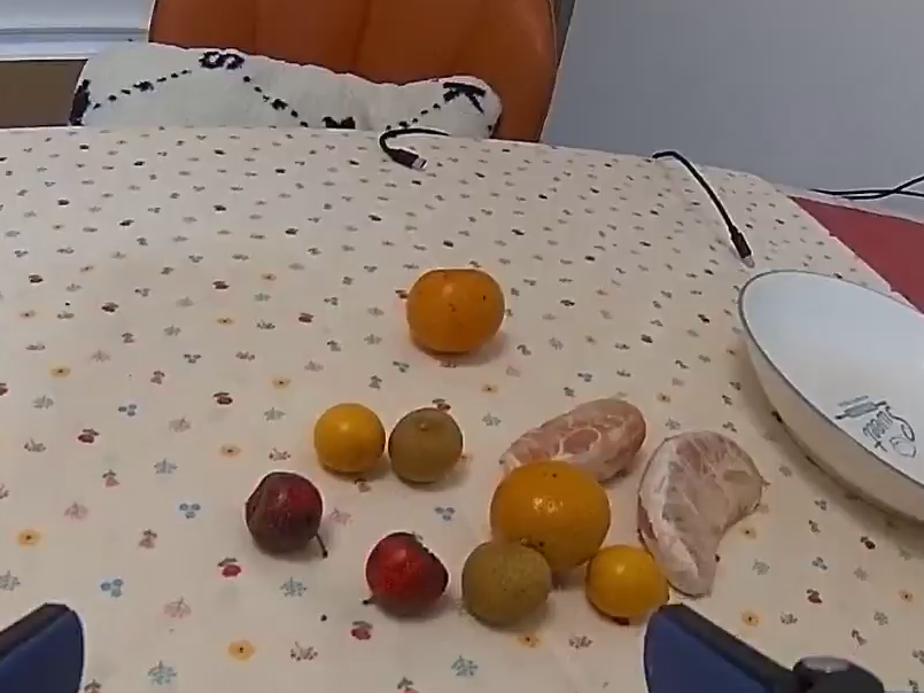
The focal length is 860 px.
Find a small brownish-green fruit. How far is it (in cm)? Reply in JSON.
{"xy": [425, 443], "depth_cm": 30.0}
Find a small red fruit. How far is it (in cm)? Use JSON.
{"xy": [406, 577], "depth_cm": 25.1}
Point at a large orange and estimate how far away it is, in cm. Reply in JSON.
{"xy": [457, 309], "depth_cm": 36.1}
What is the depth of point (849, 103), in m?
1.10
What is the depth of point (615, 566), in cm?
26.6
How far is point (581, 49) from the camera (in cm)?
179.0
